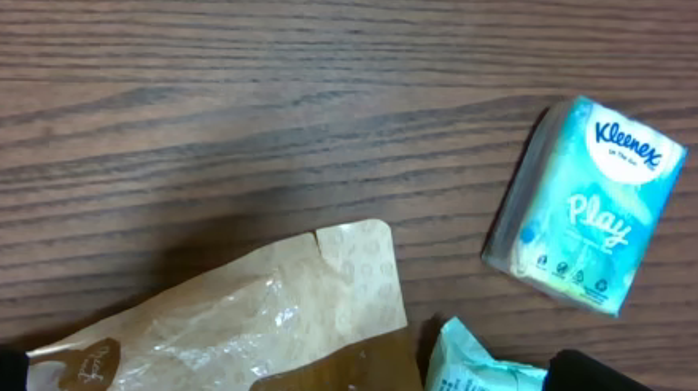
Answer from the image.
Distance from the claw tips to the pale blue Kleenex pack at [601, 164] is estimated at 16.0 cm.
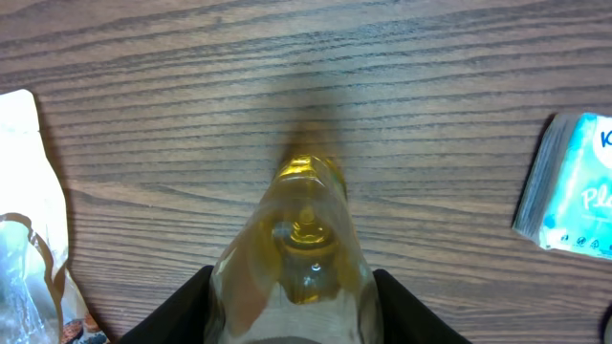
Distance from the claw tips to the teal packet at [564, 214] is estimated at 15.6 cm.
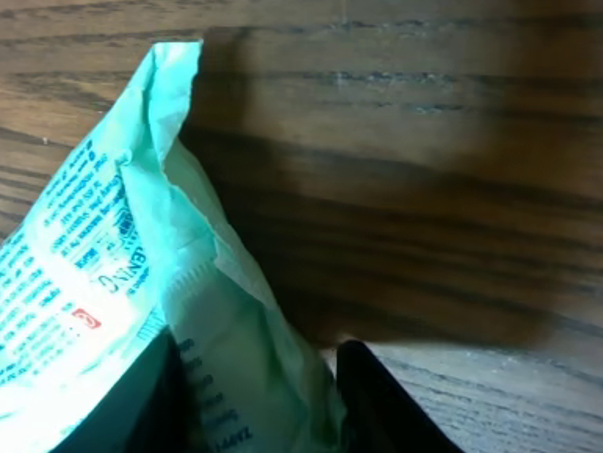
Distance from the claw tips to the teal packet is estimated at 3.3 cm.
